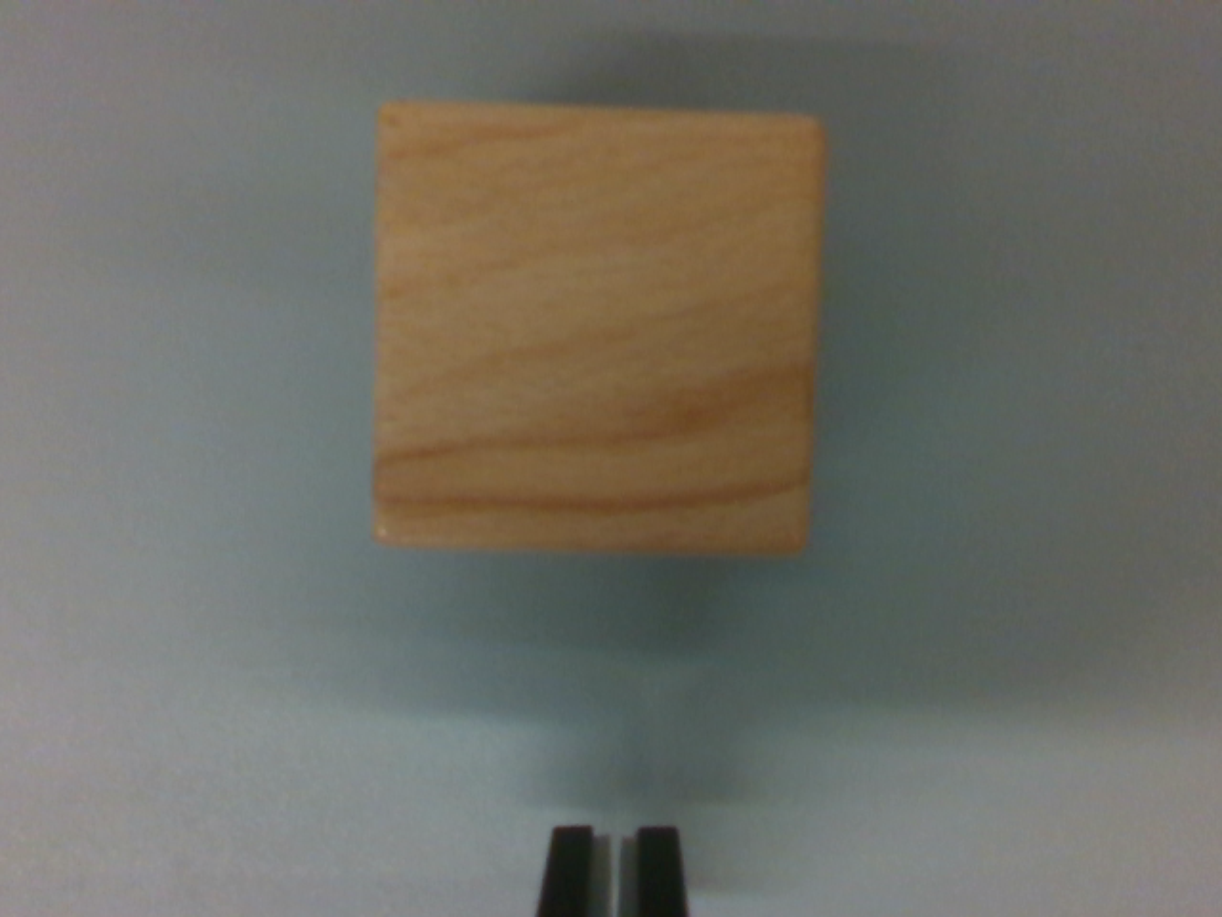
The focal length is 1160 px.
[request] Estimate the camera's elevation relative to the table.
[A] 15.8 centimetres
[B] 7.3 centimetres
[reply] [A] 15.8 centimetres
